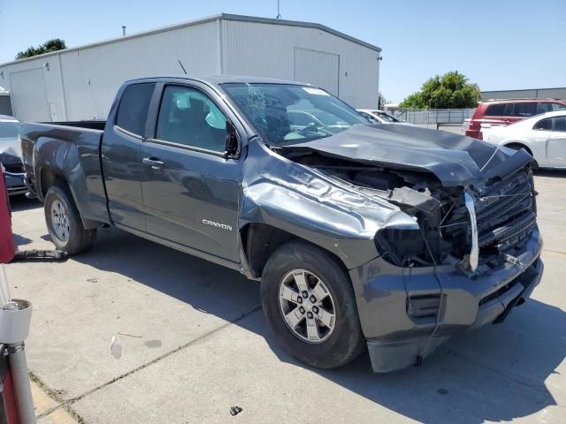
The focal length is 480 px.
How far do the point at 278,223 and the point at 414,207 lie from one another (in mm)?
898

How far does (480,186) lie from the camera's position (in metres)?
3.11

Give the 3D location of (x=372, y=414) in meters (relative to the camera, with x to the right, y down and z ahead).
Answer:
(0.53, 1.19, 2.81)

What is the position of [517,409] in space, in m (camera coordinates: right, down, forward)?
(1.39, 1.17, 2.83)

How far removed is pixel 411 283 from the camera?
2752 mm

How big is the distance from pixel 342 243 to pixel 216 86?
6.24 ft

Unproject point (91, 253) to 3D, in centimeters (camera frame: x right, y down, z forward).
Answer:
(-233, 50, 582)

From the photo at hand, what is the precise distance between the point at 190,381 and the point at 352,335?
111 cm

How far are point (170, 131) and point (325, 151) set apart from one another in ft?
5.42

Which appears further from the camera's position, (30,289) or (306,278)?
(30,289)

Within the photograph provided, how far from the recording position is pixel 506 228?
3266 mm

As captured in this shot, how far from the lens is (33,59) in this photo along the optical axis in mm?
30984

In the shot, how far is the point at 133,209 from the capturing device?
4566 mm

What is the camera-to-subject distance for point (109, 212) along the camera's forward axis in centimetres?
489

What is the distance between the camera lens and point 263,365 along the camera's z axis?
10.9 feet

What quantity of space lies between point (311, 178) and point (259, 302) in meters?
1.68

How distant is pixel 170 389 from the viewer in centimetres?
306

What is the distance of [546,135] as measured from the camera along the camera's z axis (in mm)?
11383

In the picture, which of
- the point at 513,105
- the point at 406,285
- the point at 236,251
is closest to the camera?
the point at 406,285

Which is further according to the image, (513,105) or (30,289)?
(513,105)

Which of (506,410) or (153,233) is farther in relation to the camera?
(153,233)

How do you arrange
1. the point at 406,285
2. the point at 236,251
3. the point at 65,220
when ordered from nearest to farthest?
the point at 406,285, the point at 236,251, the point at 65,220

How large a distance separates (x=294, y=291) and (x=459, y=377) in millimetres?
1239
